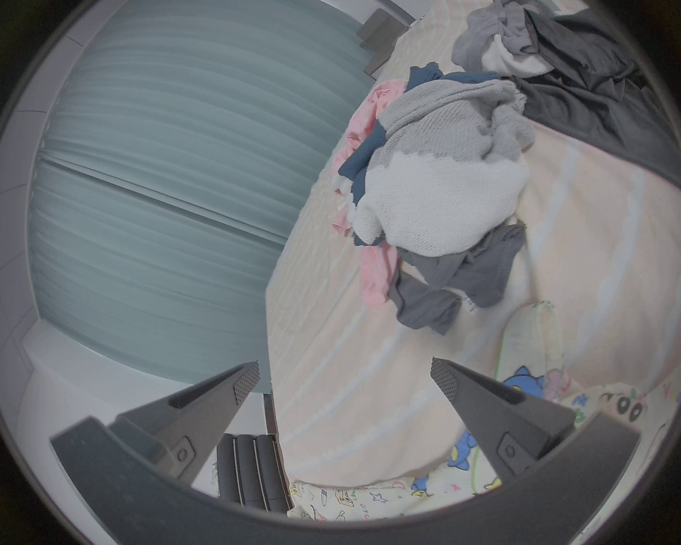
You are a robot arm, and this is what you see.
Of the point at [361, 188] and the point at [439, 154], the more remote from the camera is the point at [361, 188].
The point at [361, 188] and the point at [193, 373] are 2044 mm apart.
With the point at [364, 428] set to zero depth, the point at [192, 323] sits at 959 mm.
